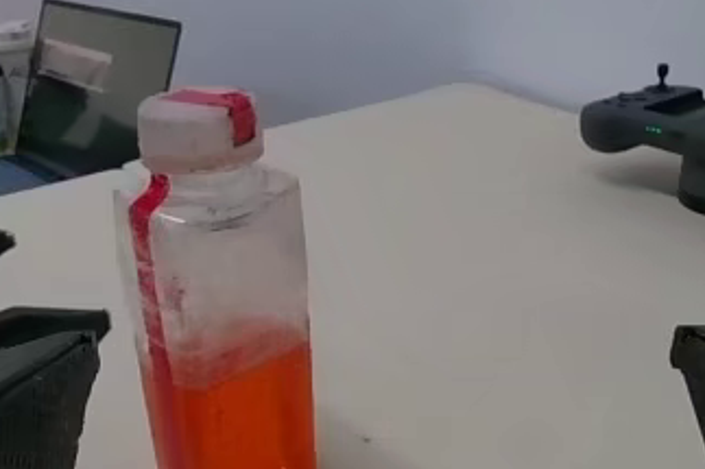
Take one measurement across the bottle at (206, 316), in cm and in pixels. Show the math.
Actual size ≈ 6.1 cm
Opposite edges: (135, 323), (306, 307)
Size in the image = sqrt((306 - 135)^2 + (323 - 307)^2) = 172 px
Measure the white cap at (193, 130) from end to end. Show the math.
Actual size ≈ 3.8 cm
Opposite edges: (141, 135), (258, 124)
Size in the image = sqrt((258 - 141)^2 + (135 - 124)^2) = 118 px
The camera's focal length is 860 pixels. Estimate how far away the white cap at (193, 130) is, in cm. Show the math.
Depth = focal length * actual size / size in the image = 860 * 3.8 / 118 = 27.7 cm
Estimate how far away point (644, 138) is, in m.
0.587
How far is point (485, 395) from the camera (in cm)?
39.3
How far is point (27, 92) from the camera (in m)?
1.186
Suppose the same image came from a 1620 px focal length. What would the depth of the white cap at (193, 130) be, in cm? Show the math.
Depth = focal length * actual size / size in the image = 1620 * 3.8 / 118 = 52.2 cm
